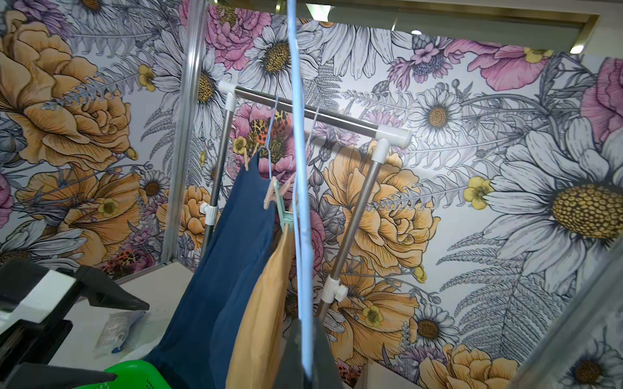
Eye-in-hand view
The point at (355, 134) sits 24.0 inches from the camera.
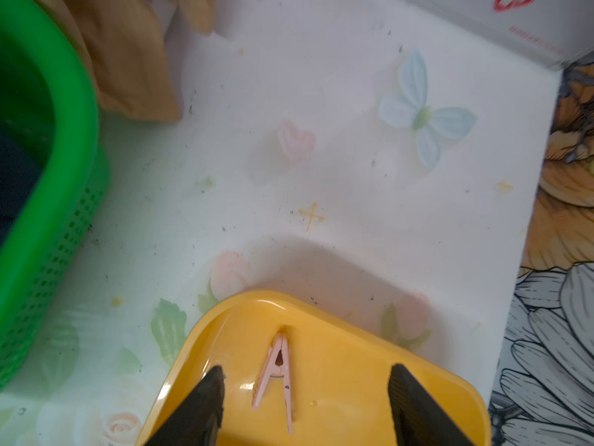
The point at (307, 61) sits 9.5 inches from the camera.
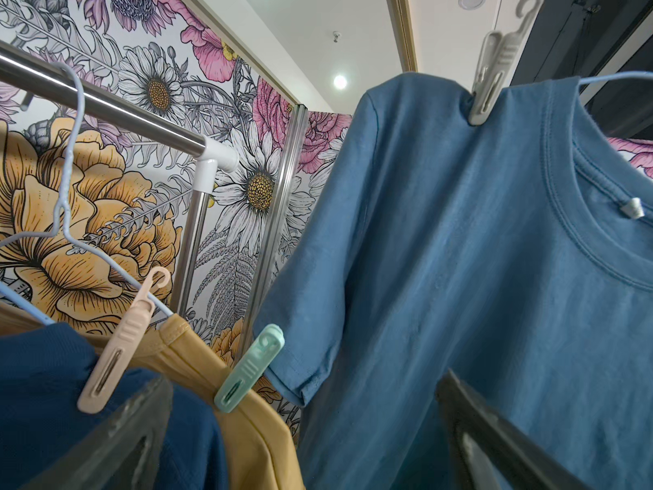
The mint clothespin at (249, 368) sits 7.1 inches from the camera.
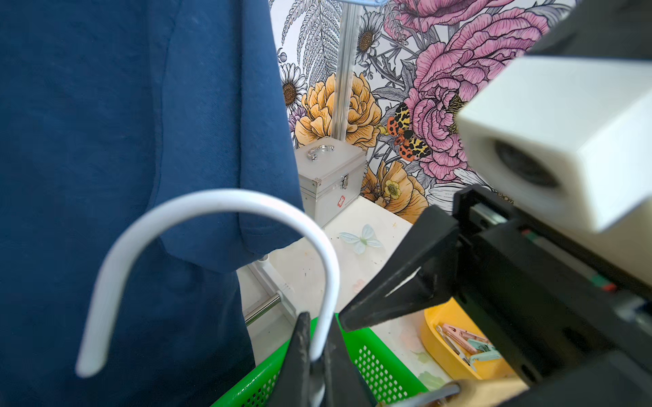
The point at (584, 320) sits 3.1 inches from the camera.
